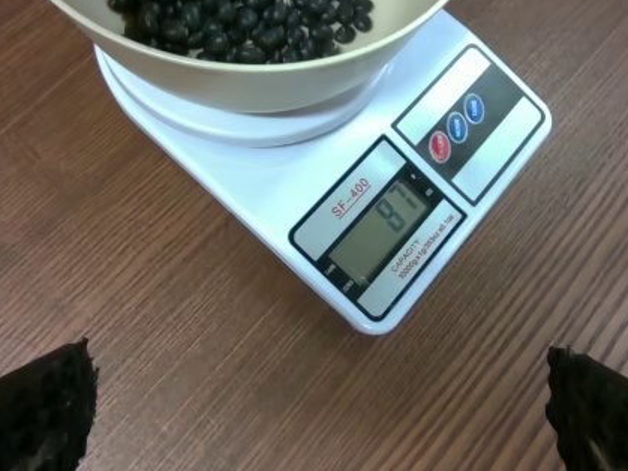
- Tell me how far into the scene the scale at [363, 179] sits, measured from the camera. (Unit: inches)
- 8.8 inches
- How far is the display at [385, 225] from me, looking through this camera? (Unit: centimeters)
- 22.1 centimeters
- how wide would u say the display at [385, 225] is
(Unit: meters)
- 0.019 meters
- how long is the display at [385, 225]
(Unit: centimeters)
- 4.9 centimeters
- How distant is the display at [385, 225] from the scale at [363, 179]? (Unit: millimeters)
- 23 millimeters
